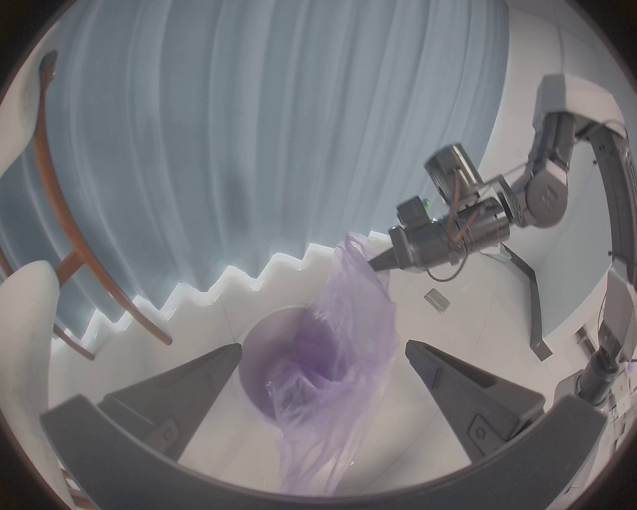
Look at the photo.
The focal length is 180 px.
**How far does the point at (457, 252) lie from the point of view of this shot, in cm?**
approximately 18.1 centimeters

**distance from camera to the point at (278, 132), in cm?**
approximately 44.7 centimeters

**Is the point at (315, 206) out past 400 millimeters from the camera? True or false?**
true

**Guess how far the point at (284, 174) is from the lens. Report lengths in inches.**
approximately 21.4 inches

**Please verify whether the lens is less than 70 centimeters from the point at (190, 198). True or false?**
true

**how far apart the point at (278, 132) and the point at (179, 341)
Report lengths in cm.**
approximately 70.6 centimeters

